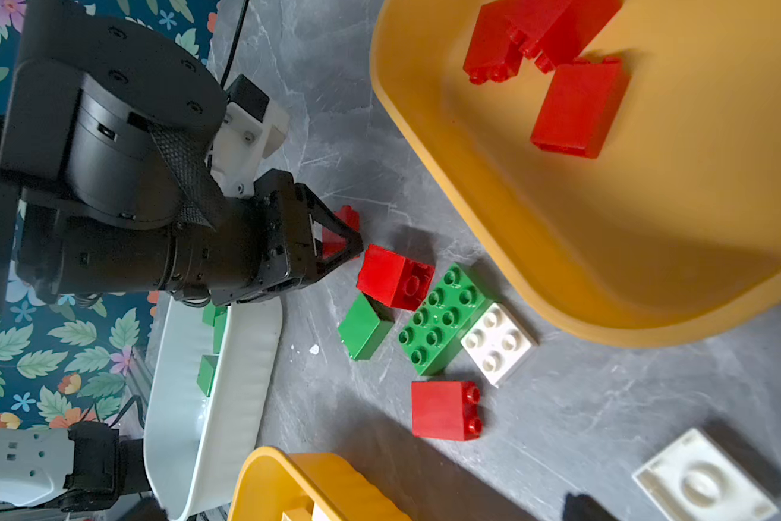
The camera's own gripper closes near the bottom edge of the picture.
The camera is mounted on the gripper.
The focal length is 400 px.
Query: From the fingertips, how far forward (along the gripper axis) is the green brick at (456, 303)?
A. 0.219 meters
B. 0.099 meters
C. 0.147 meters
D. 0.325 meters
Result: C
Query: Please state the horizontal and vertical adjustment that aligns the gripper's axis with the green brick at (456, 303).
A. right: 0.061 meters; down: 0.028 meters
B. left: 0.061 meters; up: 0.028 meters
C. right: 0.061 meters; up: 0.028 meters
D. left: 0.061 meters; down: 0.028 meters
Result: A
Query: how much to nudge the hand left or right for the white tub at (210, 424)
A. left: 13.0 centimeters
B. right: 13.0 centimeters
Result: A
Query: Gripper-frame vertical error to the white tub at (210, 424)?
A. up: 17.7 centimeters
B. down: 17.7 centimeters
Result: B
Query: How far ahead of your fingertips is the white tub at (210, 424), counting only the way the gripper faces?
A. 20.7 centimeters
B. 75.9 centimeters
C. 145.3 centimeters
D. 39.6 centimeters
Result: A
